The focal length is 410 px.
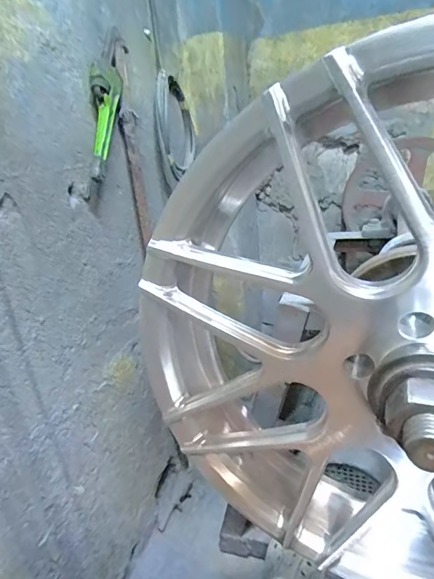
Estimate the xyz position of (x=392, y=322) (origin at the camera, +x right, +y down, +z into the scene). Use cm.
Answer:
(15.1, 2.8, 35.0)

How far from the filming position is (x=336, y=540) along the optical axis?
453 millimetres

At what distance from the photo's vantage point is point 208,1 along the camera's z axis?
34.57 inches

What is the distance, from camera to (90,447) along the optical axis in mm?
743

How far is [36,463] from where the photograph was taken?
62.7 cm

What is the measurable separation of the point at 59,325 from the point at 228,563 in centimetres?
65.6

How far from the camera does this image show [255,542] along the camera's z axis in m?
0.87

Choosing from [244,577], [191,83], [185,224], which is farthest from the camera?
[191,83]

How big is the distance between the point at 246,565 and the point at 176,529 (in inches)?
7.14

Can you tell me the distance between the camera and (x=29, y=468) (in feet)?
2.01

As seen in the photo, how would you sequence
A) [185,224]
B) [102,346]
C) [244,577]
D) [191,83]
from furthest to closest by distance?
[191,83] > [244,577] > [102,346] > [185,224]

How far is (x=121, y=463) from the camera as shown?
0.83 meters

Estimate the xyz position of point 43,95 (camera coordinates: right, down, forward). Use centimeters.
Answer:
(-25.5, -28.7, 60.2)

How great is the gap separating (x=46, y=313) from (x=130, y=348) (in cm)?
23.9

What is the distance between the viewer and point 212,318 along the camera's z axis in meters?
0.40

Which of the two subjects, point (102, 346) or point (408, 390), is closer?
point (408, 390)

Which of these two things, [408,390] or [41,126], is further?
[41,126]

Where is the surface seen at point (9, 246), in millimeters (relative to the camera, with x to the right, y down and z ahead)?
(-288, -60, 565)

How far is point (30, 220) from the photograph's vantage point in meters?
0.60

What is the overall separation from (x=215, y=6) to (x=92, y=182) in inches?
20.05

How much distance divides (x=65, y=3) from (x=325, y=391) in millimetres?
669

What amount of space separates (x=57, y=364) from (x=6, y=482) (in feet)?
0.59

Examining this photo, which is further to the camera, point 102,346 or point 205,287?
point 102,346
